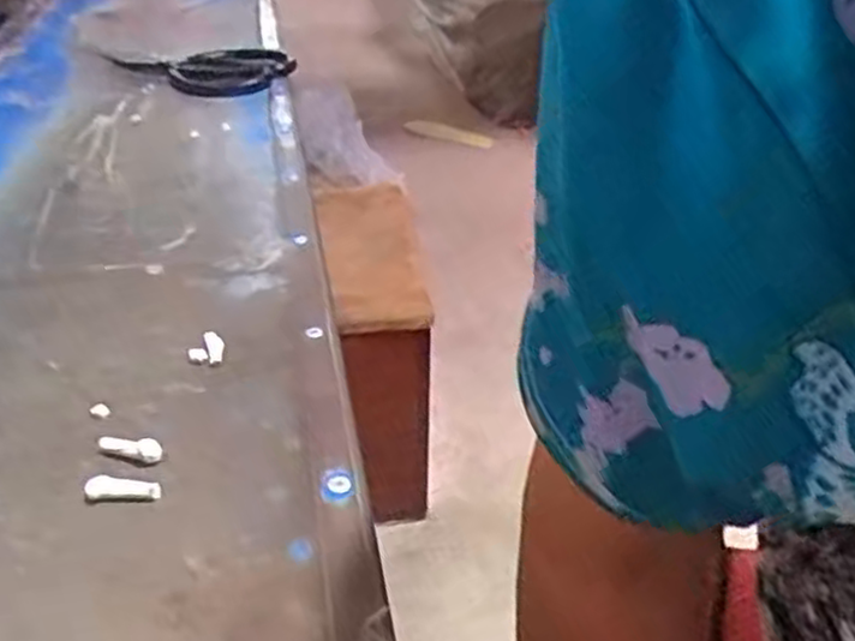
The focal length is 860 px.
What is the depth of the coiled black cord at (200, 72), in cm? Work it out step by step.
Opposite edges: (117, 65), (293, 58)
True size ≈ 15.8 cm
Apparent size = √((293 - 117)² + (65 - 58)²) = 176 px
Distance = focal length · true size / apparent size = 860 · 15.8 / 176 = 77.2 cm
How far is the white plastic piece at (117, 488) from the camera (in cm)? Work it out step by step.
Opposite edges: (83, 489), (161, 489)
True size ≈ 2.7 cm
Apparent size = 161 - 83 = 78 px
Distance = focal length · true size / apparent size = 860 · 2.7 / 78 = 29.8 cm
